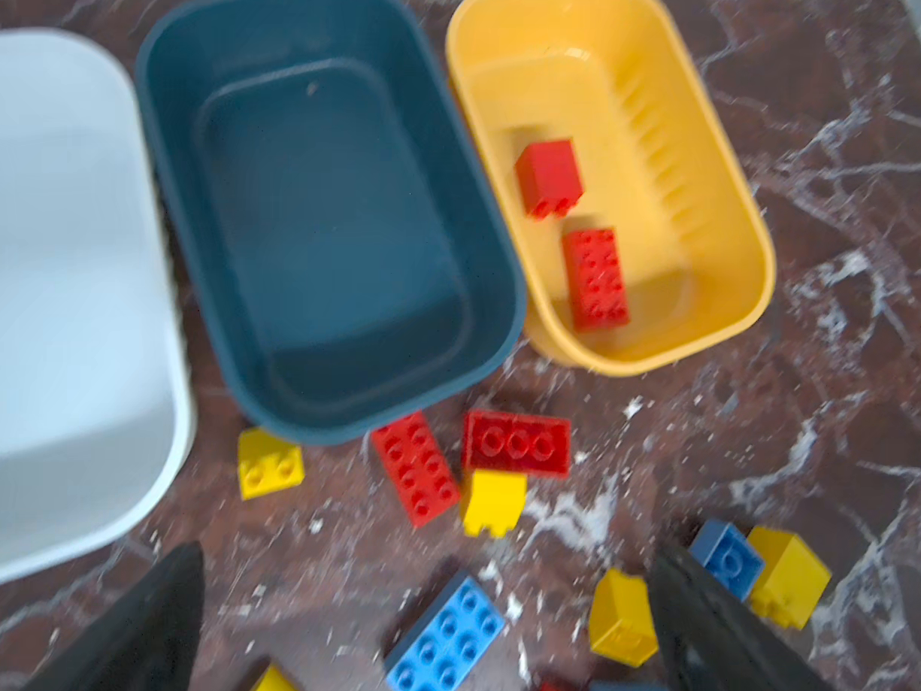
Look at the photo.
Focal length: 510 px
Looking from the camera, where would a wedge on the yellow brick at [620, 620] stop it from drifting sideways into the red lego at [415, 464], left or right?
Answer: left
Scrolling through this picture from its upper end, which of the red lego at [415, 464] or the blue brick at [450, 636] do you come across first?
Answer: the red lego
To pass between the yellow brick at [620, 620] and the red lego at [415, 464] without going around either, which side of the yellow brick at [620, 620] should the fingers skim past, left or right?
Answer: left
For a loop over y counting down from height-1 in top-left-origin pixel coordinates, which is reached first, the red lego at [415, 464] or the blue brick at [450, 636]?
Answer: the blue brick
